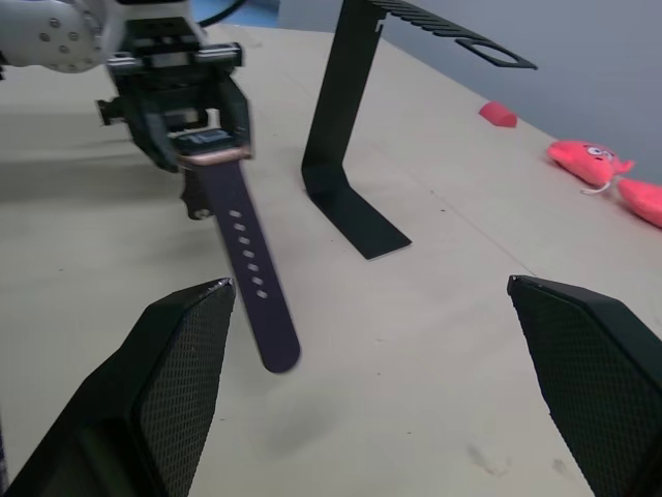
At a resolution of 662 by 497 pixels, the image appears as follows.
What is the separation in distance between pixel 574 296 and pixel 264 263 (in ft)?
0.56

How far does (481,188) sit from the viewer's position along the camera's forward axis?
0.48 m

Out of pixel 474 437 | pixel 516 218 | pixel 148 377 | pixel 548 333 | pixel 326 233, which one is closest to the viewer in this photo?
pixel 148 377

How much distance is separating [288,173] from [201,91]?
0.14 meters

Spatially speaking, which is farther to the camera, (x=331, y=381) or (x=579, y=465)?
(x=331, y=381)

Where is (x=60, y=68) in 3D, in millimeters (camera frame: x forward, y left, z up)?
(302, 204, 135)

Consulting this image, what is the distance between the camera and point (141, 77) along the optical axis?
249 mm

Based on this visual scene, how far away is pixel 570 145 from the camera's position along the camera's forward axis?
584 millimetres

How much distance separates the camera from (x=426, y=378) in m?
0.26

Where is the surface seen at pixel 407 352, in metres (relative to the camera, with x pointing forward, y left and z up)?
(0.271, -0.050, -0.069)

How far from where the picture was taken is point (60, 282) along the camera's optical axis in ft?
0.81

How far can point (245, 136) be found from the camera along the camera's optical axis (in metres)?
0.25

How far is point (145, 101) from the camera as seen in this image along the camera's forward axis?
0.24 metres

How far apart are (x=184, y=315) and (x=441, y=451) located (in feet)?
0.65

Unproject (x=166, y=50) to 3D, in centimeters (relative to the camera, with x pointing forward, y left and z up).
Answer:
(24.8, 10.2, 12.2)

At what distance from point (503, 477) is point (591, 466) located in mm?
178

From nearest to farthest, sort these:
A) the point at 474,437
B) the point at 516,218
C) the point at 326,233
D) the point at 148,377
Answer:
1. the point at 148,377
2. the point at 474,437
3. the point at 326,233
4. the point at 516,218

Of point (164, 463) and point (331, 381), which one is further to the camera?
point (331, 381)

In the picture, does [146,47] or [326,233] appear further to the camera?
[326,233]

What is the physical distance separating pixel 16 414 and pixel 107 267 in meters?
0.10

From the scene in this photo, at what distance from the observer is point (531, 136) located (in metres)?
0.68

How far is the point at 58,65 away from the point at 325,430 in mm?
318

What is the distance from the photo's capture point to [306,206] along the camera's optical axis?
373 mm
